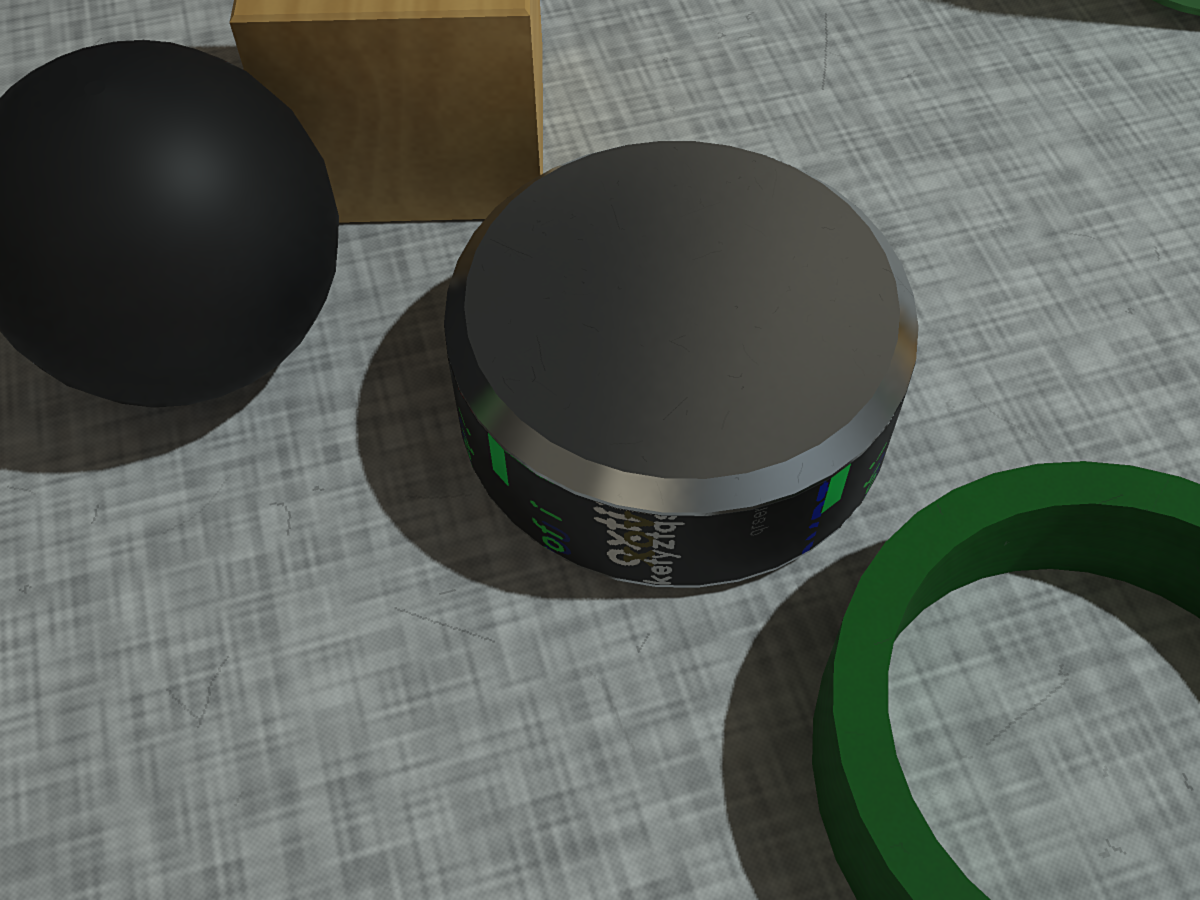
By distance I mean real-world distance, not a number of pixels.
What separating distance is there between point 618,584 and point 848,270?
0.07 meters

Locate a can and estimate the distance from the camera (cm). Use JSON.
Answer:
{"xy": [678, 360], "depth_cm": 21.5}

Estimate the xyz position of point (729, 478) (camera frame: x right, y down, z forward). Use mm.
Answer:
(21, 5, 203)

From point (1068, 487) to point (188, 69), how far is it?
6.53 inches

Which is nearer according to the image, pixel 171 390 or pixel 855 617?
pixel 855 617

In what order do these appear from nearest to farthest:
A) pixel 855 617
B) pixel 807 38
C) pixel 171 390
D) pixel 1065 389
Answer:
pixel 855 617 → pixel 171 390 → pixel 1065 389 → pixel 807 38

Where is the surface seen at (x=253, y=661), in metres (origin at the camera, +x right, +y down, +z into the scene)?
(-0.062, 0.038, 0.224)

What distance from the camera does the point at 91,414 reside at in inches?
9.95

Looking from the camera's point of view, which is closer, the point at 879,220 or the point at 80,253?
the point at 80,253

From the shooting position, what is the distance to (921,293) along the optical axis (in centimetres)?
26.8

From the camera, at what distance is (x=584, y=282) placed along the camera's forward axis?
0.738ft

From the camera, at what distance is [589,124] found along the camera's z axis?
0.973ft

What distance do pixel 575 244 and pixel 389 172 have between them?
0.06m

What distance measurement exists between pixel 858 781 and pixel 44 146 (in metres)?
0.16

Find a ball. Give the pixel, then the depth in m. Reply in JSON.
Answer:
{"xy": [158, 224], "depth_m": 0.204}

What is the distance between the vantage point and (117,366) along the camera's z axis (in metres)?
0.22

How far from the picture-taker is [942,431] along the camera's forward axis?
0.25m

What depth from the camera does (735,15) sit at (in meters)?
0.32

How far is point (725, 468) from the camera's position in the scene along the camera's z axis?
8.02 inches
